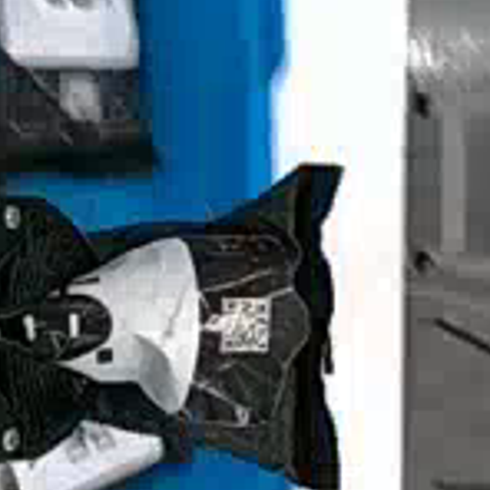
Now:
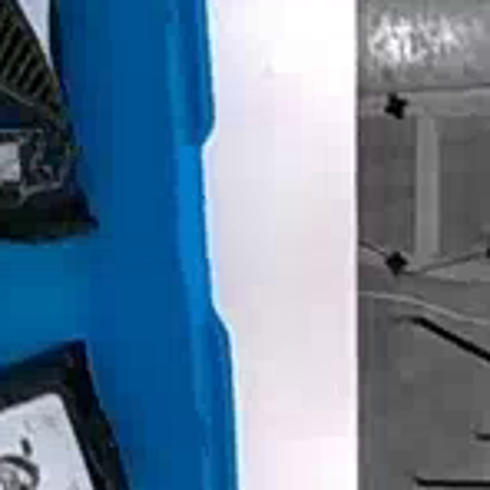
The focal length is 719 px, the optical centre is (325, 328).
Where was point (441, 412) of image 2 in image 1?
[461, 417]
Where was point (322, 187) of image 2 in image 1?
[372, 153]
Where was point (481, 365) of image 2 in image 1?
out of view
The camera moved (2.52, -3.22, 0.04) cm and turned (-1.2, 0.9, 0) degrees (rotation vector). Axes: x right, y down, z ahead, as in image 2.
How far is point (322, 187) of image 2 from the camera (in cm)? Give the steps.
In image 1: (372, 153)
Lens distortion: small
Without the rotation = (372, 153) rotated by (1.2, -0.9, 0) degrees = (361, 137)
Shift in y = 137 - 187 = -50 px
Pixels from centre = 137 - 328 = -191 px
Depth = (focal length * move down - pixels from centre * move ahead) / shift = (719 * (-3.22) - (-191) * 0.04) / (-50) = (-2315.18 - (-7.64)) / (-50) = -2307.54 / (-50) = 46.2 cm
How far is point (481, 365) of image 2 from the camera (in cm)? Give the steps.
In image 1: out of view, so can't triangulate
Depth ~ 239.9 cm
